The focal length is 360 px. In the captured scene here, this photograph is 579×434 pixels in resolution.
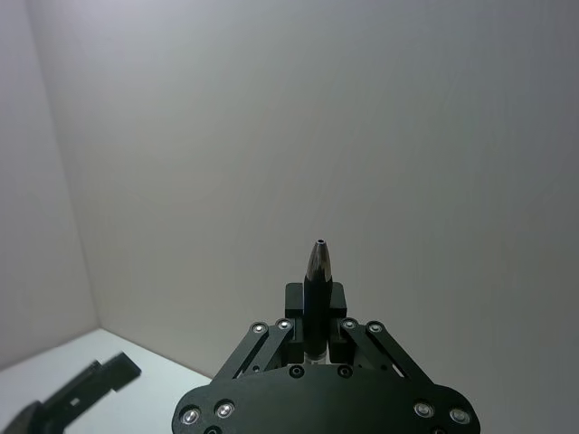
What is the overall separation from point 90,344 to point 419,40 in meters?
0.861

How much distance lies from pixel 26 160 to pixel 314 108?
687mm

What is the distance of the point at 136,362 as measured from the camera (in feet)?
2.322

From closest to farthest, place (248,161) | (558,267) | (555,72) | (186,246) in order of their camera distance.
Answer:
(555,72), (558,267), (248,161), (186,246)

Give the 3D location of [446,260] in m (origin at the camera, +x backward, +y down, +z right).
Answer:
(-0.324, 0.040, 0.142)

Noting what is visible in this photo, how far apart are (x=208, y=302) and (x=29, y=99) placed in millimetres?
588

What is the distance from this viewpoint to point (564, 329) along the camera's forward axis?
27.7 cm

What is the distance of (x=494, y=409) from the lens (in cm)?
32.5

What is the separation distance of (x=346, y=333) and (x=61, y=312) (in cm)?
89.1

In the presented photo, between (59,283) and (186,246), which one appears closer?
(186,246)

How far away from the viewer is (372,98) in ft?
1.100

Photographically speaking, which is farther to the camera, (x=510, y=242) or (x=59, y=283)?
(x=59, y=283)

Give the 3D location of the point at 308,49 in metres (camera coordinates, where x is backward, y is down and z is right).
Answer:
(-0.367, -0.174, 0.018)

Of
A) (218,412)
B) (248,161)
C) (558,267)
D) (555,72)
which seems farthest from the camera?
(248,161)

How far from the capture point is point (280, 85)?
15.68 inches

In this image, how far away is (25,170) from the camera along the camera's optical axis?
0.742 m

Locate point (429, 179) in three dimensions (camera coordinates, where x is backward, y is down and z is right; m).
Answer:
(-0.318, -0.034, 0.124)

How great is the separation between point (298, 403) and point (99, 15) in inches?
27.95

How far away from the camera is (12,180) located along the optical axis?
2.381ft

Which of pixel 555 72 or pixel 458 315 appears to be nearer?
pixel 555 72

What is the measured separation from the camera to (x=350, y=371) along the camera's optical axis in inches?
4.71

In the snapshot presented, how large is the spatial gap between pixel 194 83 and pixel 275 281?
29.2 cm

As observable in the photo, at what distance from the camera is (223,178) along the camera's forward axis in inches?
19.37
